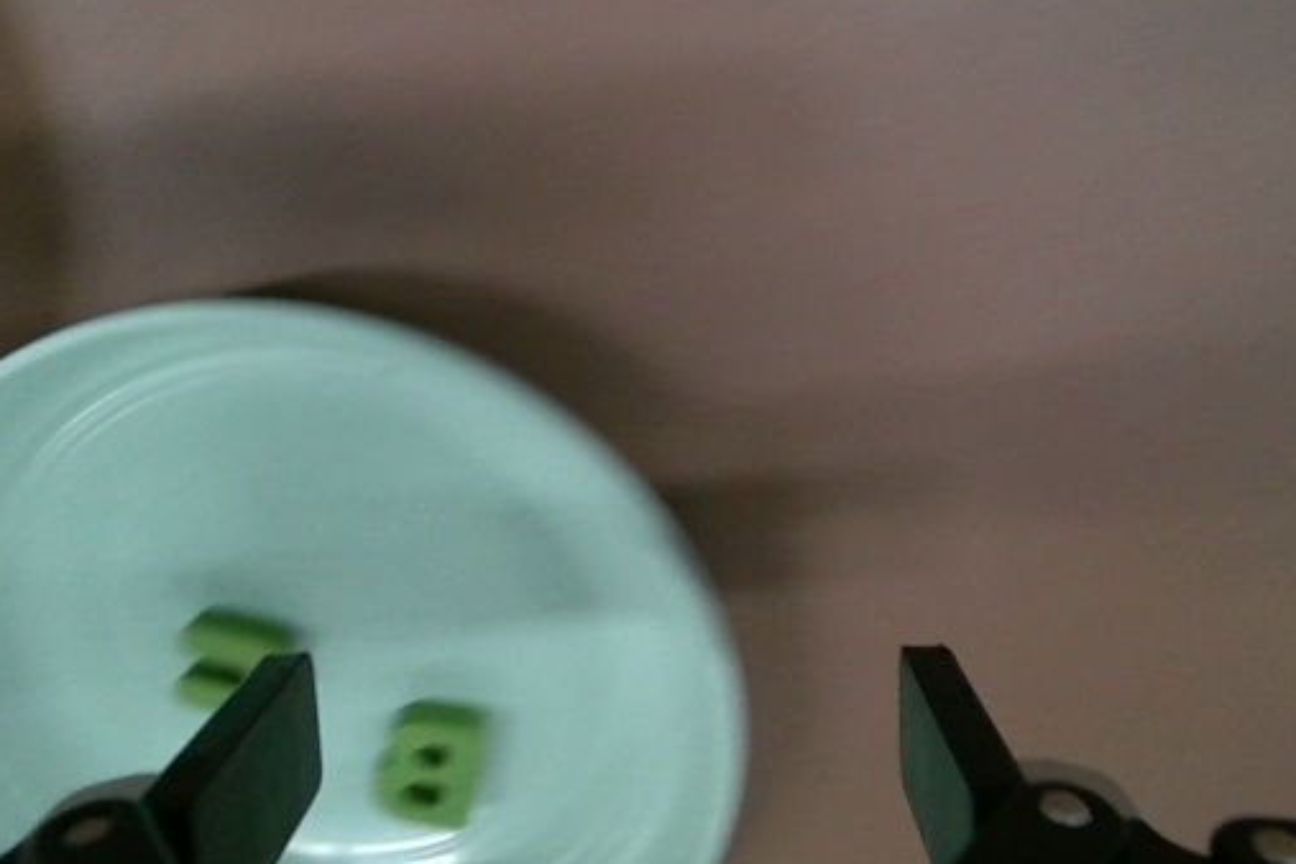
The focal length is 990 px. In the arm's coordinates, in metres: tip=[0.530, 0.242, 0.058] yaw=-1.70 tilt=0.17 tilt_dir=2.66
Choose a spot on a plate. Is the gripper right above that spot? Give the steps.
Plate: pixel (325, 471)
Spot straight below the gripper: (635, 516)
Offset right in the picture ≈ -0.070 m
Offset up in the picture ≈ 0.008 m
Picture right, in the arm's axes = (cos(yaw), sin(yaw)) = (cos(-1.70), sin(-1.70)) = (-0.129, -0.992)
Picture up, in the arm's axes = (-sin(yaw), cos(yaw)) = (0.992, -0.129)
Move = offset right × picture right + offset up × picture up = -0.070 × (-0.129, -0.992) + 0.008 × (0.992, -0.129) = (0.017, 0.068) m
Goal = tip + move = (0.530, 0.242) + (0.017, 0.068) = (0.547, 0.310) m
Length of the move = √(0.017² + 0.068²) = 0.070 m
Lined up (within 0.02 m)? 0.070 ≥ 0.02, so no
